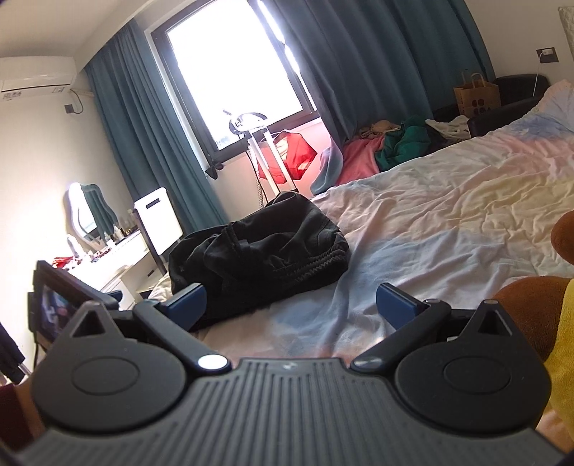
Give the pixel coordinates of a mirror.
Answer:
(89,215)

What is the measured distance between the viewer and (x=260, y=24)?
1601 millimetres

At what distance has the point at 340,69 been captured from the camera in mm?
1489

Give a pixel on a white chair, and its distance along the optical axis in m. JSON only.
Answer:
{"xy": [158, 215], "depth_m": 1.497}

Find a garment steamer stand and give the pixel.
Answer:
(258,143)

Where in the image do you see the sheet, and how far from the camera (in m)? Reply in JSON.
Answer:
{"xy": [448, 222], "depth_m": 0.450}

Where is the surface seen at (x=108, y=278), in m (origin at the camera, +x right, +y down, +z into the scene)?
(-1.036, 0.307, 1.233)

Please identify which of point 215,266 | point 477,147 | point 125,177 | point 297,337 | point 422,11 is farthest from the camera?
point 125,177

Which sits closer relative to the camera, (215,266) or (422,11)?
(215,266)

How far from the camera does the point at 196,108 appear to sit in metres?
1.904

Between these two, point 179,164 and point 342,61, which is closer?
point 342,61

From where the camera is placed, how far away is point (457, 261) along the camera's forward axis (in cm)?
34.2

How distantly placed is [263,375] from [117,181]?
7.946 feet

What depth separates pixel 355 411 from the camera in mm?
42

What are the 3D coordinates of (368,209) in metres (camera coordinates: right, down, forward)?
(0.185, -0.035, 0.636)

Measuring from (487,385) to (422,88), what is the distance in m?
1.871

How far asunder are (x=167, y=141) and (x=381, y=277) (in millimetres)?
1950

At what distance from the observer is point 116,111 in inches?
70.52

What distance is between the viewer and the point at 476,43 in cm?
123.9

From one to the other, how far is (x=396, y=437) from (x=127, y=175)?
8.131ft

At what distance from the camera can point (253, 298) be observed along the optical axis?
474 millimetres
